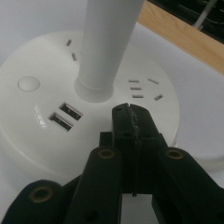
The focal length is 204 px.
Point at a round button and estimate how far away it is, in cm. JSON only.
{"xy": [28, 84], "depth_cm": 11.7}
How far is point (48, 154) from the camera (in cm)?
9.8
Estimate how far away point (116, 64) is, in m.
0.103
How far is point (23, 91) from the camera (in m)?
0.114
